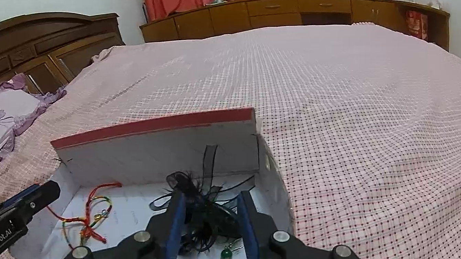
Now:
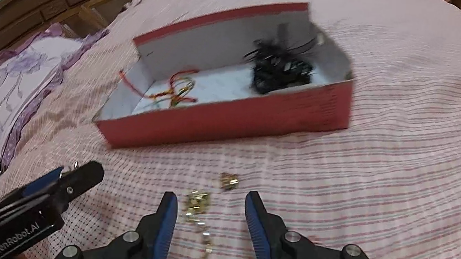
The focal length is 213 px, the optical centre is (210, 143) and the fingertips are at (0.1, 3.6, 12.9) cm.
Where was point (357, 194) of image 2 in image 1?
out of view
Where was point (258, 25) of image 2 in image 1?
[186, 140]
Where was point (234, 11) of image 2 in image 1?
[159, 121]
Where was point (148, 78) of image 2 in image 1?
[72, 185]
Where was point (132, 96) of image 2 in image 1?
[48, 218]
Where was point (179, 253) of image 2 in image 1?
out of view
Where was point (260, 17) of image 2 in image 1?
[189, 130]
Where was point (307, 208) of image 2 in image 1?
out of view
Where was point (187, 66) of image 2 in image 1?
[110, 179]
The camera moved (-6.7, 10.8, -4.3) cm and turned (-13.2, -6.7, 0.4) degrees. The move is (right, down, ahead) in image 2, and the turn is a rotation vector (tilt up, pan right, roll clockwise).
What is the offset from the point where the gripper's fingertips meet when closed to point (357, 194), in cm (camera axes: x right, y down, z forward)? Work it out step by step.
In image 1: out of view, so can't triangulate
Depth by eye ≈ 11.8 cm
Right of the camera ≈ 10.2 cm
Down from the camera ≈ 3.6 cm
From the fingertips = (right, down, depth) - fingertips = (10.2, 3.6, 11.8) - (0.1, 3.6, 12.9) = (10.1, 0.0, -1.1) cm
Would closing now pinch that exact spot? no
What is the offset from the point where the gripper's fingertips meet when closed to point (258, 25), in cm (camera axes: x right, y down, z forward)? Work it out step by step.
In image 1: (186, 140)
Lens distortion: too large to triangulate
Depth by eye ≈ 24.7 cm
Right of the camera ≈ 6.5 cm
Down from the camera ≈ -15.7 cm
From the fingertips = (right, down, depth) - fingertips = (6.5, -15.7, 24.7) - (0.1, 3.6, 12.9) = (6.4, -19.3, 11.8) cm
Would closing now pinch that exact spot? no
